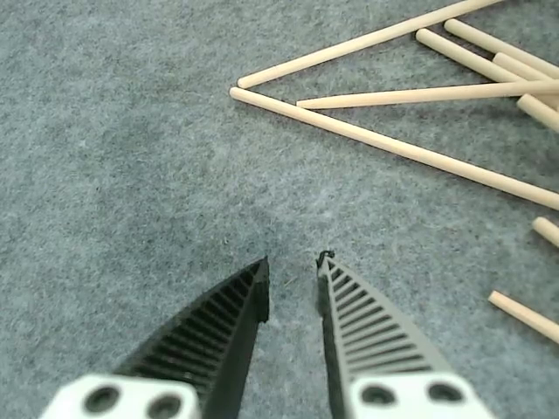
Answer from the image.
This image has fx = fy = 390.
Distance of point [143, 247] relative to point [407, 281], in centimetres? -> roughly 12 centimetres
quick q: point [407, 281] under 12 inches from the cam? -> yes
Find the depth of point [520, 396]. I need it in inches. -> roughly 5 inches
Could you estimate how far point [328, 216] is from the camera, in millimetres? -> roughly 171 millimetres
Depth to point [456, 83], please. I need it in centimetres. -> roughly 18 centimetres
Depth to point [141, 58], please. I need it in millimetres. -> roughly 223 millimetres
